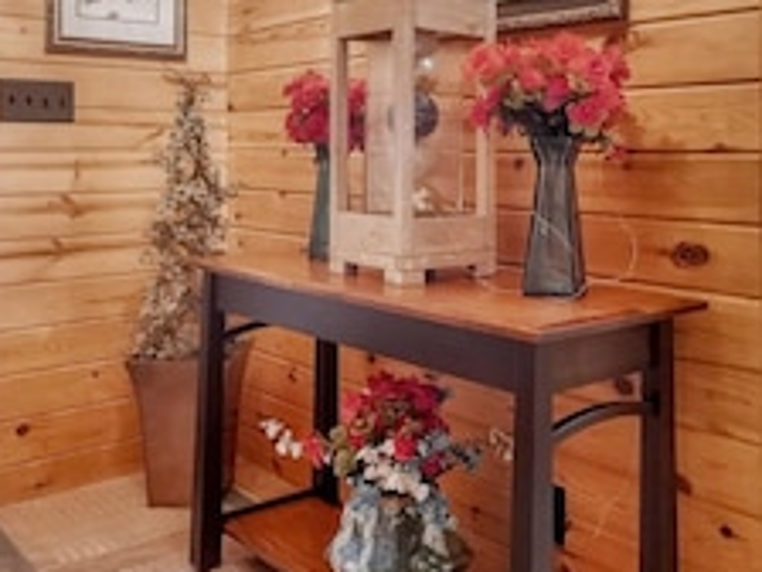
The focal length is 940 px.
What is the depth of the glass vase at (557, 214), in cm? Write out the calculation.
Edge pixels: (559, 133), (552, 297)
Real size ≈ 30.0 cm
Apparent size = √((559 - 552)² + (297 - 133)²) = 164 px
Depth = focal length · real size / apparent size = 940 · 30.0 / 164 = 172.0 cm
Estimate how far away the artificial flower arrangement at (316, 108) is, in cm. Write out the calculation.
Edge pixels: (282, 93), (367, 93)
Real size ≈ 20.1 cm
Apparent size = 367 - 282 = 85 px
Depth = focal length · real size / apparent size = 940 · 20.1 / 85 = 222.3 cm
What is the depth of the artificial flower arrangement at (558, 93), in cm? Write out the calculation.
Edge pixels: (465, 80), (630, 80)
Real size ≈ 29.1 cm
Apparent size = 630 - 465 = 165 px
Depth = focal length · real size / apparent size = 940 · 29.1 / 165 = 165.8 cm
